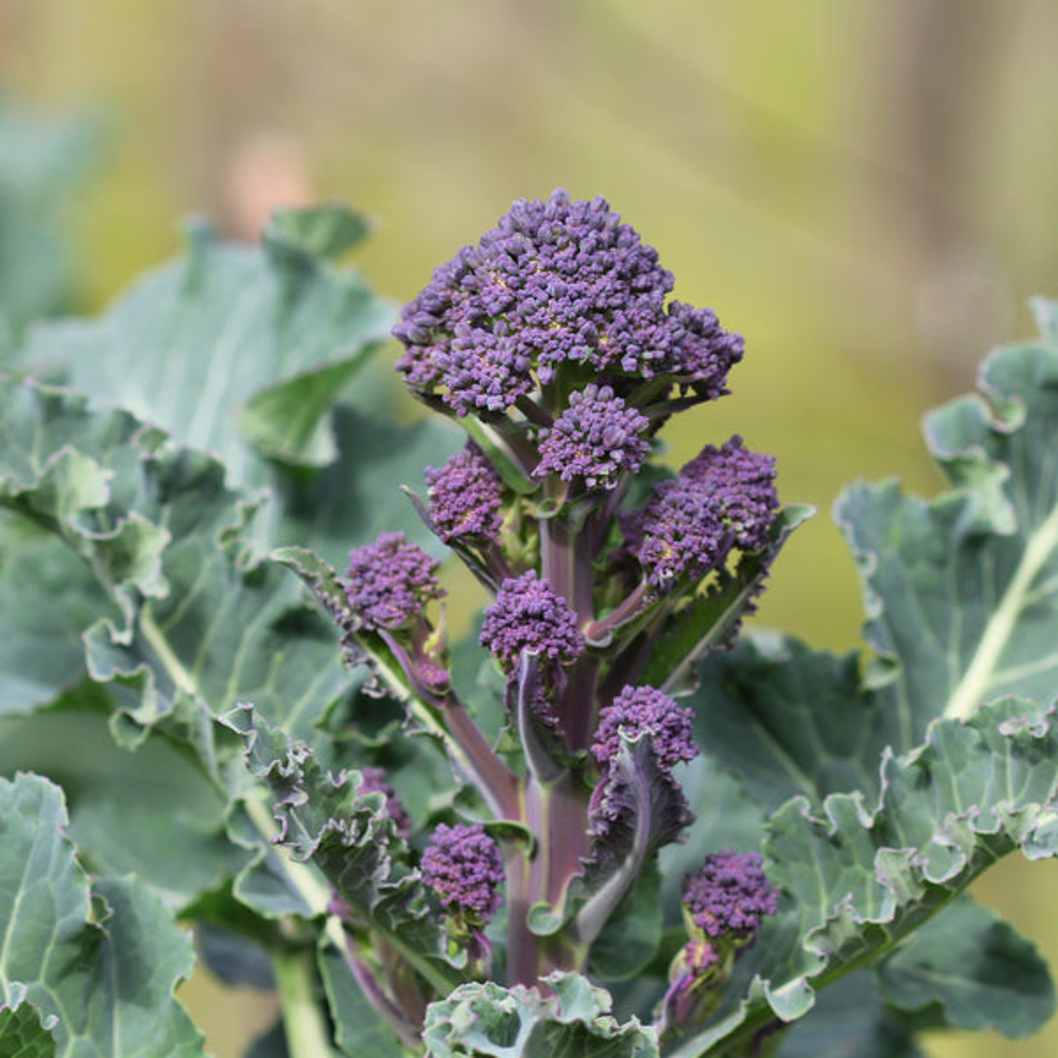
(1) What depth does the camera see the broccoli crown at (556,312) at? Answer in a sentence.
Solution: The broccoli crown at (556,312) appears at a camera distance of 0.407m.
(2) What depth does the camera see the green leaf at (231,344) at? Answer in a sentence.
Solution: The green leaf at (231,344) appears at a camera distance of 0.622m.
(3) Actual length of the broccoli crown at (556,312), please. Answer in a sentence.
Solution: The actual length of the broccoli crown at (556,312) is close to 0.065m.
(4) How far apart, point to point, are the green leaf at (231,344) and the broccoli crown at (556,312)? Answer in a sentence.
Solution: Measured point to point, the green leaf at (231,344) and the broccoli crown at (556,312) are 0.233m apart.
